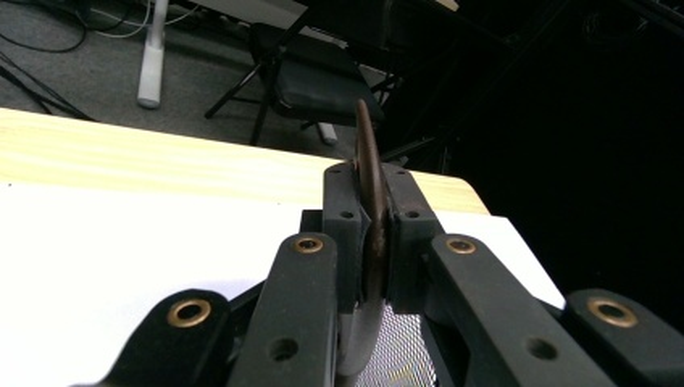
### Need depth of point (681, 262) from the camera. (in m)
~0.883 metres

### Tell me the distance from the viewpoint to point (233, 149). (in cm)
~39.5 centimetres

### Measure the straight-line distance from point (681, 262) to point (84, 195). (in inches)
~48.9 inches

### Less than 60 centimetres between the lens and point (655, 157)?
no

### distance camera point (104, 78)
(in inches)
~48.0 inches

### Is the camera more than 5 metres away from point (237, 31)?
no

